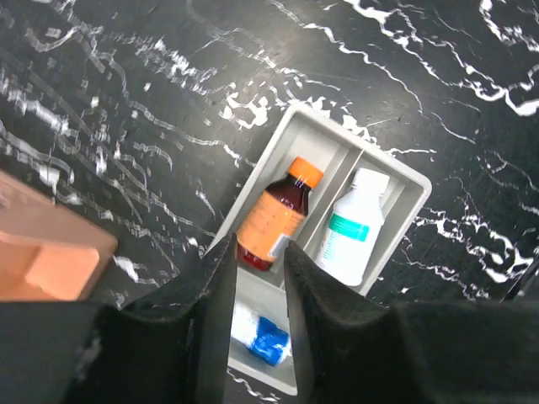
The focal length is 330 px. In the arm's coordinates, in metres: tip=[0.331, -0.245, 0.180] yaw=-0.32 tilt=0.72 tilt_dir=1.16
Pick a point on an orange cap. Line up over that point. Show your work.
Orange cap: pixel (301, 168)
Spot straight below the gripper: (249, 197)
Gap right in the image ≈ 0.043 m
Gap up in the image ≈ 0.029 m
Image right, in the arm's axes = (cos(yaw), sin(yaw)) = (cos(-0.32), sin(-0.32)) = (0.949, -0.315)
Image up, in the arm's axes = (-sin(yaw), cos(yaw)) = (0.315, 0.949)
Move = gap right × image right + gap up × image up = 0.043 × (0.949, -0.315) + 0.029 × (0.315, 0.949) = (0.050, 0.014) m
Goal = tip + move = (0.331, -0.245) + (0.050, 0.014) = (0.381, -0.231) m
Distance to move = √(0.050² + 0.014²) = 0.052 m
Lined up to begin with (within 0.02 m)? 0.052 ≥ 0.02, so no
